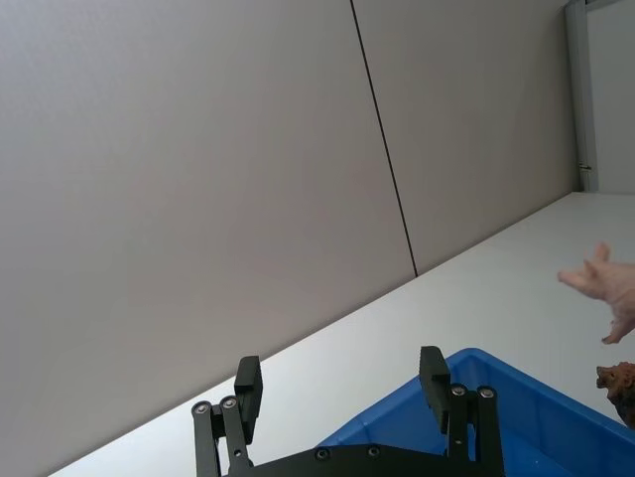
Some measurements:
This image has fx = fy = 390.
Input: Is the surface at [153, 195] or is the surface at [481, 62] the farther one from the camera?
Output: I'd go with the surface at [481, 62].
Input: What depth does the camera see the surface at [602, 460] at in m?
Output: It's roughly 0.251m from the lens.
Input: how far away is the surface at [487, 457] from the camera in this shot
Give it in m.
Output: Its depth is about 0.125m.
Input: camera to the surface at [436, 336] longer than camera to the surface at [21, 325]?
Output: Yes.
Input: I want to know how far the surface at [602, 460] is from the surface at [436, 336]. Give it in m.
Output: Around 0.242m, point to point.
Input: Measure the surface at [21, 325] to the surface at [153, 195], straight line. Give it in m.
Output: Close to 0.188m.
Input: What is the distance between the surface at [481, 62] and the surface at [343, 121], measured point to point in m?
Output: 0.276m or so.
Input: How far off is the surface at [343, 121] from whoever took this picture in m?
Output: 0.551m from the camera.
